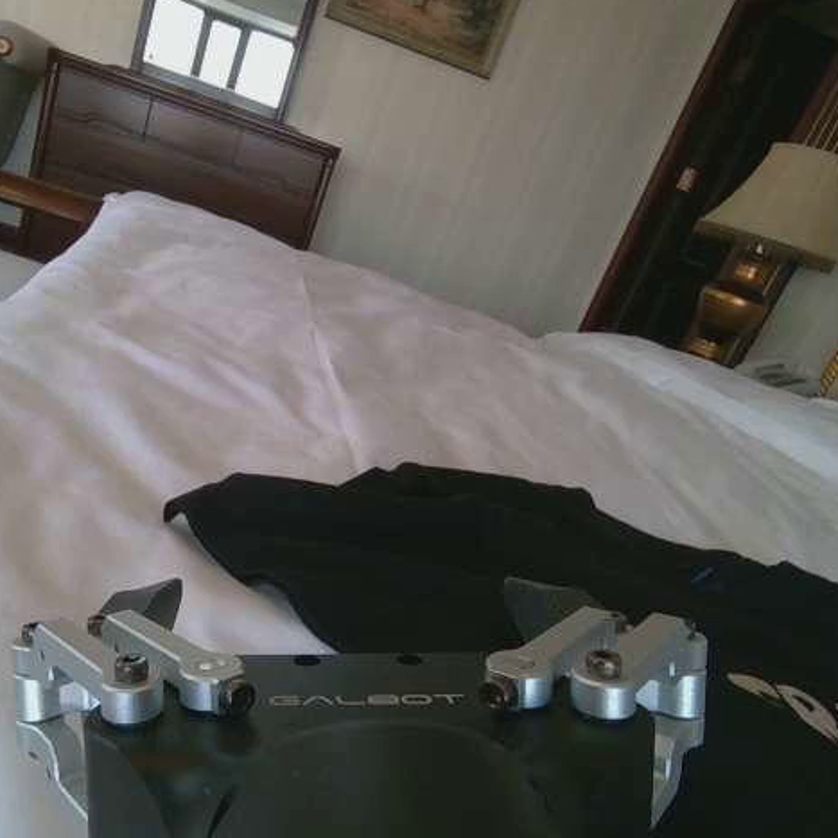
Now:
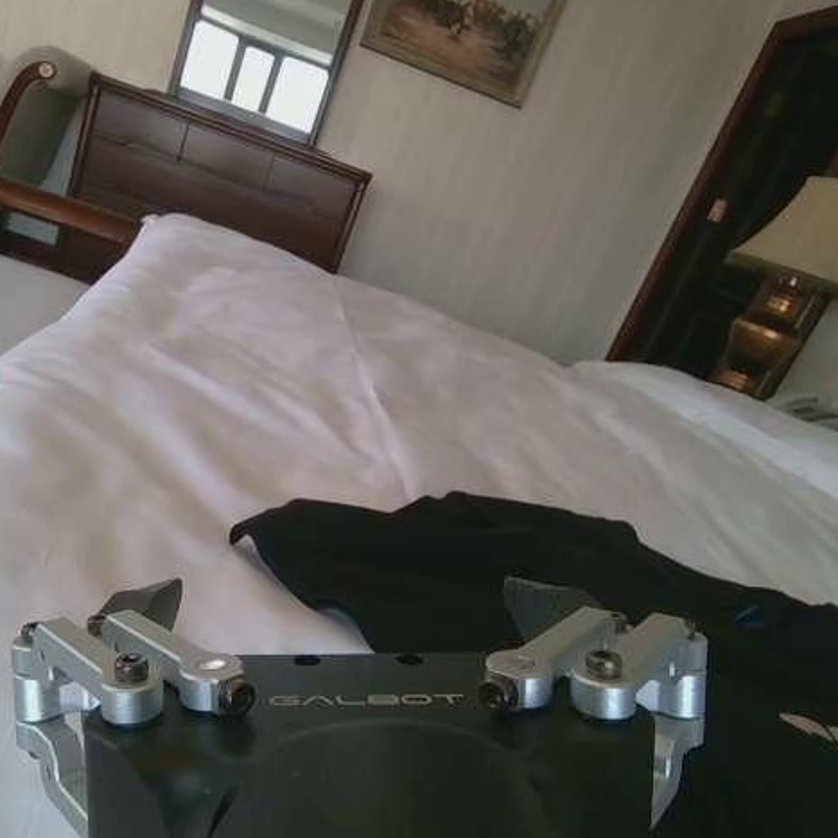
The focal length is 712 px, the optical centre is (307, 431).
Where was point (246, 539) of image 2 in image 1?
[180, 516]
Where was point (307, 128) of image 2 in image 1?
[275, 102]
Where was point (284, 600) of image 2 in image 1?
[218, 578]
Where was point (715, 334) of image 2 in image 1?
[685, 303]
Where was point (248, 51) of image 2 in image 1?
[214, 25]
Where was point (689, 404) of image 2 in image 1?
[657, 372]
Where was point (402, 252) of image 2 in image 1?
[374, 227]
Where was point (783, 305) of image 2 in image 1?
[750, 273]
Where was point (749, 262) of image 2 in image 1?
[717, 231]
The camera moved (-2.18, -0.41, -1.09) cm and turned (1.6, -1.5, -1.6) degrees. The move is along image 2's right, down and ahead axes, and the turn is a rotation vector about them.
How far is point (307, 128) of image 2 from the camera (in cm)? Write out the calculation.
Match in image 1: (275, 102)
Lens distortion: small
Corrected for the turn = (275, 102) rotated by (-1.6, 1.5, 1.6) degrees = (303, 126)
Parallax in x = 303 − 307 = -4 px, too small to triangulate
Depth ≈ 317.5 cm
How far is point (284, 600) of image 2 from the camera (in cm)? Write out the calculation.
Match in image 1: (218, 578)
Lens distortion: small
Corrected for the turn = (218, 578) rotated by (-1.6, 1.5, 1.6) degrees = (232, 596)
Parallax in x = 232 − 284 = -52 px
Pixels from centre = 232 − 307 = -75 px
Depth = (focal length × move right − pixels from centre × move ahead) ÷ parallax = (712 × (-2.18) − (-75) × (-1.09)) ÷ (-52) = (-1552.16 − 81.75) ÷ (-52) = -1633.91 ÷ (-52) = 31.4 cm
